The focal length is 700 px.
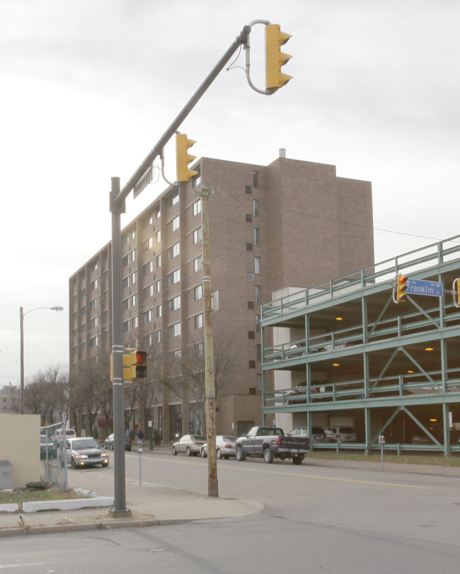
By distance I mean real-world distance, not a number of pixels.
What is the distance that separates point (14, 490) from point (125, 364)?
713 cm

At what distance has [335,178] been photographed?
67250 millimetres

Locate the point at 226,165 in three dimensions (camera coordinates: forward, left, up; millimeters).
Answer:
(64438, 359, 11163)

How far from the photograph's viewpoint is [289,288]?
2079 inches

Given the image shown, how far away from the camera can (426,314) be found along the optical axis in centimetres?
3275

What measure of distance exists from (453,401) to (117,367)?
72.3ft

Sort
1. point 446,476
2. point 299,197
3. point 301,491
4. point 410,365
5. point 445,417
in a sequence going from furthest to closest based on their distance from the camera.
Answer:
1. point 299,197
2. point 410,365
3. point 445,417
4. point 446,476
5. point 301,491

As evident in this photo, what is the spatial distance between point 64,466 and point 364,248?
53.6 meters

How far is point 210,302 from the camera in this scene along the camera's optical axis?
18500 mm

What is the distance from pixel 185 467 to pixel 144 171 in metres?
22.1

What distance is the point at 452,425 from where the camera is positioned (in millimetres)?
42688

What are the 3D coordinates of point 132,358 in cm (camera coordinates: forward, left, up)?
(1340, 187, -137)

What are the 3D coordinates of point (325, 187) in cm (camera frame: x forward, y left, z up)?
(6619, -902, 939)

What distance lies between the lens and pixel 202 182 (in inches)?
2490

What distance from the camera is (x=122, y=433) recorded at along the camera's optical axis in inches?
535

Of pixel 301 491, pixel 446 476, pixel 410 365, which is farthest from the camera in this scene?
pixel 410 365

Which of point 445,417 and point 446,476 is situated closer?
point 446,476

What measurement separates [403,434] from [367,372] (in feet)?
43.6

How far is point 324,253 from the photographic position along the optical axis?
212 feet

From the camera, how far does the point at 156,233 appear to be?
75.1 metres

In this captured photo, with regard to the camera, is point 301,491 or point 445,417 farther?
point 445,417

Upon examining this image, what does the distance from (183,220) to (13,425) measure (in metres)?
49.6

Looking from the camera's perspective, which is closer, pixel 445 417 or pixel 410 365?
pixel 445 417
